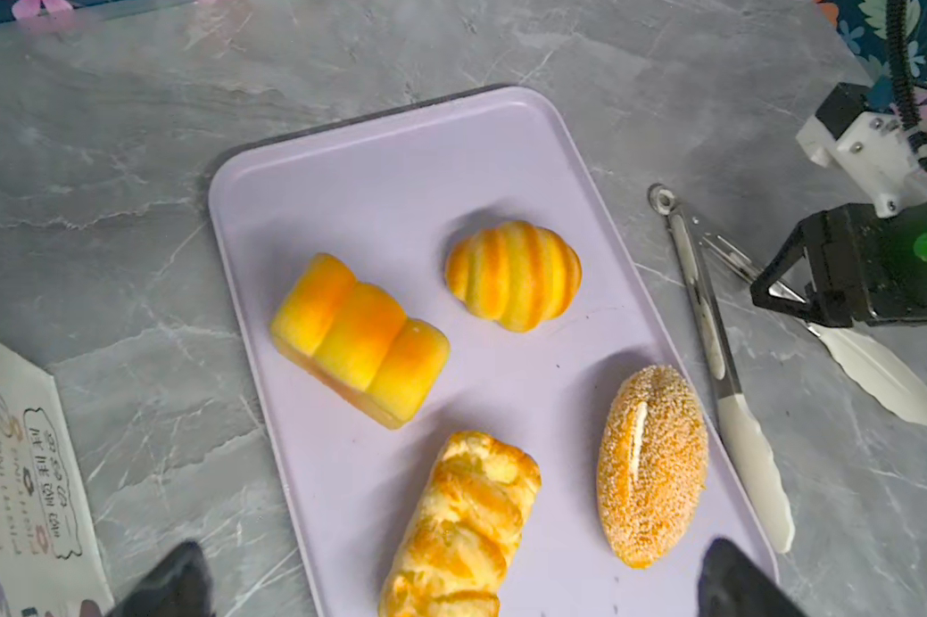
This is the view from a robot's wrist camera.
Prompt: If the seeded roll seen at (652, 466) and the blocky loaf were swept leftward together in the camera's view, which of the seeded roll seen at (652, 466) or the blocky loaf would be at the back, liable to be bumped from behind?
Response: the seeded roll

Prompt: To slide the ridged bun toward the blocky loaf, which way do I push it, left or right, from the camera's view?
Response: left

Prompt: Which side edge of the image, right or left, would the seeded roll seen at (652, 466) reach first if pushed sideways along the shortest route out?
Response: right

